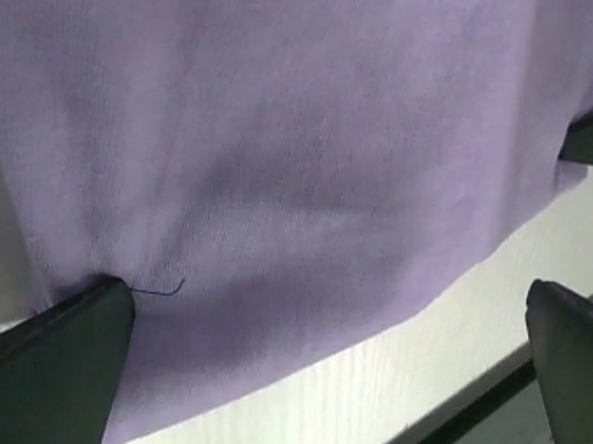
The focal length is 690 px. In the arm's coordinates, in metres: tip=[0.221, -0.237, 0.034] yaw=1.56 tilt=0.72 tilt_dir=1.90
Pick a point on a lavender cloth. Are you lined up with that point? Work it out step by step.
Lavender cloth: at (293, 32)
Where the gripper would land if lowered straight down: (264, 246)
Error right in the image: about 0.011 m
Error up in the image: about 0.049 m
Image right, in the arm's axes = (cos(yaw), sin(yaw)) = (cos(1.56), sin(1.56)) = (0.011, 1.000)
Image up, in the arm's axes = (-sin(yaw), cos(yaw)) = (-1.000, 0.011)
Move = error right * image right + error up * image up = 0.011 * (0.011, 1.000) + 0.049 * (-1.000, 0.011) = (-0.049, 0.012) m
New position = tip + move = (0.221, -0.237) + (-0.049, 0.012) = (0.172, -0.225) m
Distance to move = sqrt((-0.049)^2 + 0.012^2) = 0.050 m
Lined up (within 0.02 m)? 0.050 >= 0.02, so no
